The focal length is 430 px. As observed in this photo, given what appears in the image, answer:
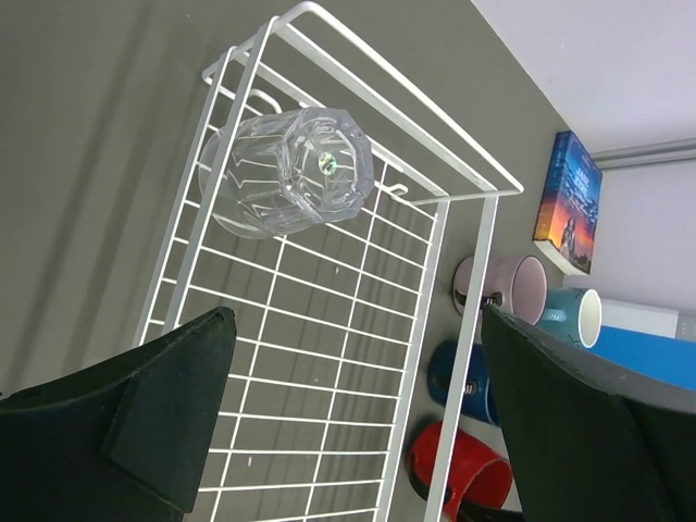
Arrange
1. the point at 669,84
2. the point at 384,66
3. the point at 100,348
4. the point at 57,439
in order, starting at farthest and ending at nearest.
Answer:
the point at 669,84 → the point at 100,348 → the point at 384,66 → the point at 57,439

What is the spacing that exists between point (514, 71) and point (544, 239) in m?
0.262

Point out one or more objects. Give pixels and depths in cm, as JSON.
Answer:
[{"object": "tumbler", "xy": [288, 171], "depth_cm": 23.3}, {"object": "rack", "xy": [467, 326], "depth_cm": 38.6}]

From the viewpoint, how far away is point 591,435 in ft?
0.243

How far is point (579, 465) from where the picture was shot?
0.079 metres

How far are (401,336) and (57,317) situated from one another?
1.080 ft

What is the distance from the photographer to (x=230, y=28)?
337 millimetres

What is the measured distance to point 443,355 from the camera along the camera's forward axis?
514 millimetres

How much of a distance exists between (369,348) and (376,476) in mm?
145

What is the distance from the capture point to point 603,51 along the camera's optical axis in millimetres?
582

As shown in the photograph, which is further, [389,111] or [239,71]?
[239,71]

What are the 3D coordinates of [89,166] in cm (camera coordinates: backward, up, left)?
(-27.6, 6.2, 17.3)

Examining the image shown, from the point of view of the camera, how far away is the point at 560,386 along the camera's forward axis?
0.086m

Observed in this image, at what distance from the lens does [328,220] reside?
9.98 inches

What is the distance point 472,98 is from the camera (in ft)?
1.845

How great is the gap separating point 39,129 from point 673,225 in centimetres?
86.5

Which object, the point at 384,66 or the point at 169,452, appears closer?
the point at 169,452

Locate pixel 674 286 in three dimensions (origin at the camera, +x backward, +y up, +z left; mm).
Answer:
(-685, -40, -524)
